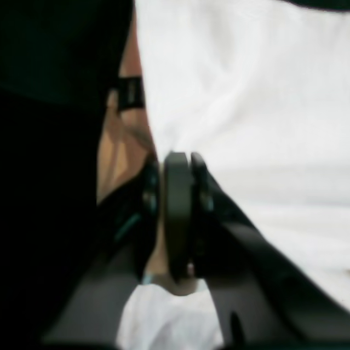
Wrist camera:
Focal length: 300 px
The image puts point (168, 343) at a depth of 0.146 m.
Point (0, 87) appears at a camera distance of 0.146 m.
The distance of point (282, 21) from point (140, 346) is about 0.172 m.
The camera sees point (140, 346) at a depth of 0.146 m.
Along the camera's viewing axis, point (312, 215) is 0.147 m out.
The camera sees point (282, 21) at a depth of 0.141 m.
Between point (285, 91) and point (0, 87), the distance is 0.136 m.
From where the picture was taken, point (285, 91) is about 0.140 m away.
